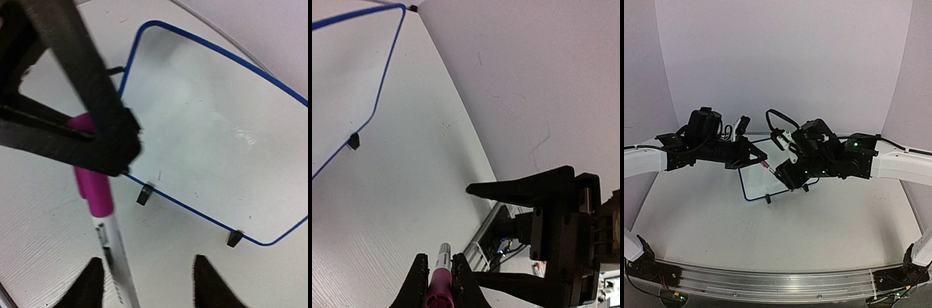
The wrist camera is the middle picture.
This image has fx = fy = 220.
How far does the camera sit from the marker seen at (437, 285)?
It's 7.7 centimetres away.

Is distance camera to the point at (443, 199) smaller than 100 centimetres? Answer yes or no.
yes

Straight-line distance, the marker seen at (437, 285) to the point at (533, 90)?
approx 64.6 centimetres

